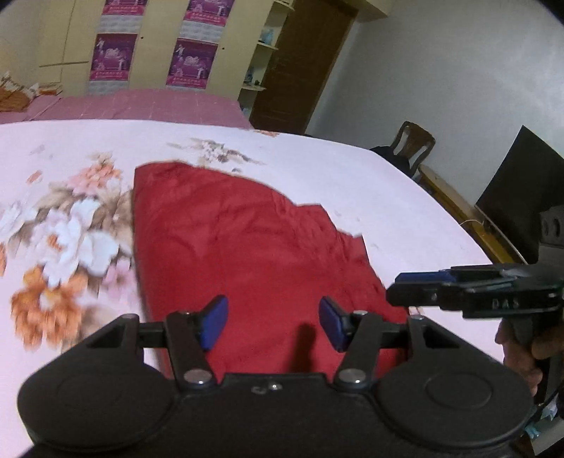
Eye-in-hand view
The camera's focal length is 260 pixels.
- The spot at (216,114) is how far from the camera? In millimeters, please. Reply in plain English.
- From where the picture was taken, the spot at (216,114) is about 1474 mm away.
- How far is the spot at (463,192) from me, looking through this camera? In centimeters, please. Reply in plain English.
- The range from the camera to the spot at (463,192) is 165.1 cm.
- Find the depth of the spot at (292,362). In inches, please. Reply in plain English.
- The spot at (292,362) is at a depth of 6.0 in.
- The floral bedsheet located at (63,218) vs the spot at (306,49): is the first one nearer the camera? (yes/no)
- Yes
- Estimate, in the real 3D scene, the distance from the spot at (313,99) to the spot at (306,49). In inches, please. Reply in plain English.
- The 3D distance between the spot at (313,99) and the spot at (306,49) comes to 28.3 in.
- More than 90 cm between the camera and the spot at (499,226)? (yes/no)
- Yes
